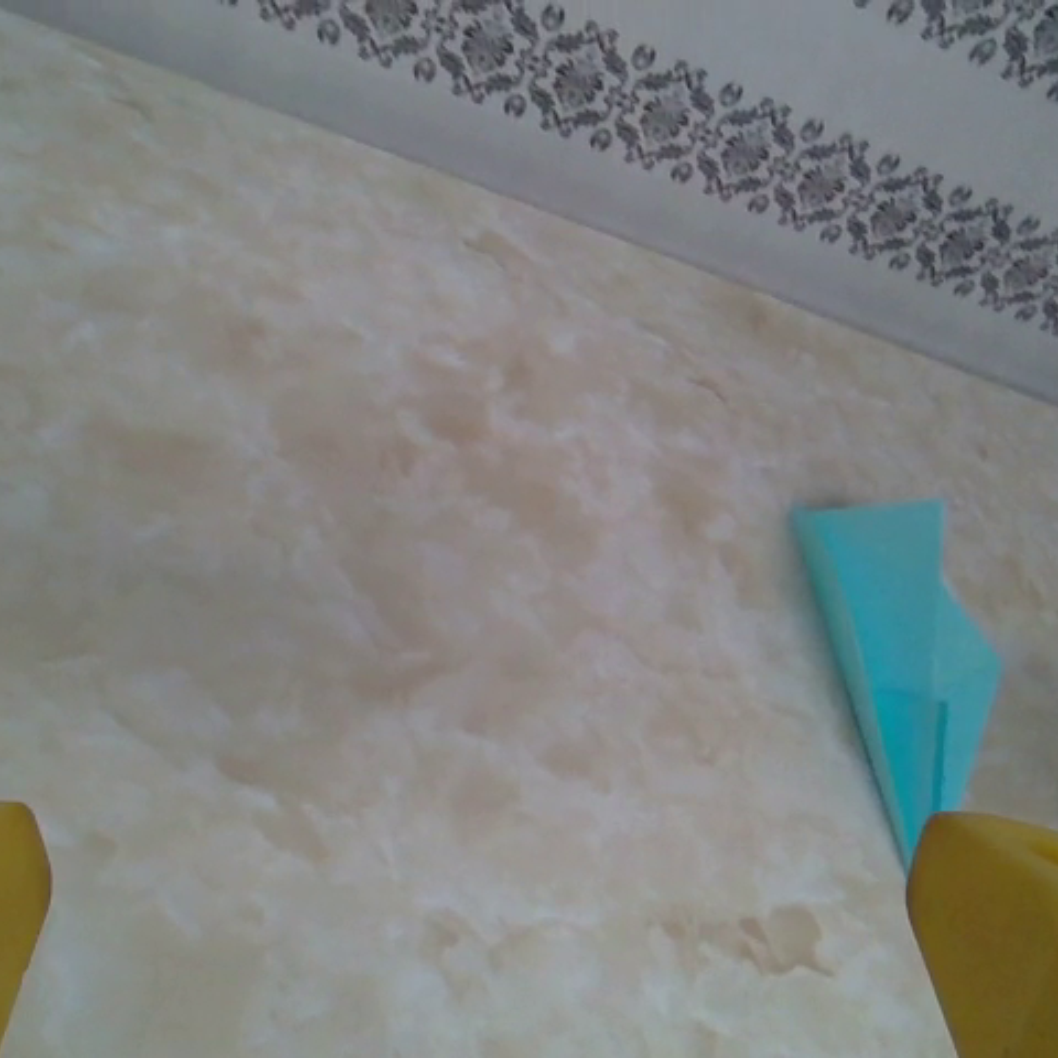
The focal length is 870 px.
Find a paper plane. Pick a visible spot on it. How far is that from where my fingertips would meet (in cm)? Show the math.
Where the fingertips would meet: at (477, 852), depth ≈ 9.4 cm
Paper plane: at (918, 666), depth ≈ 41.0 cm
Forward = object depth − fingertip depth = 41.0 − 9.4 = 31.6 cm
Right of the fingertips ≈ 21.2 cm
Down from the fingertips ≈ 2.8 cm
Distance = √(forward² + right² + down²) = √(31.6² + 21.2² + 2.8²) = 38.2 cm
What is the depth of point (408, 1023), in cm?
28.9
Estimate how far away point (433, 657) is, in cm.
36.5
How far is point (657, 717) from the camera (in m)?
0.390
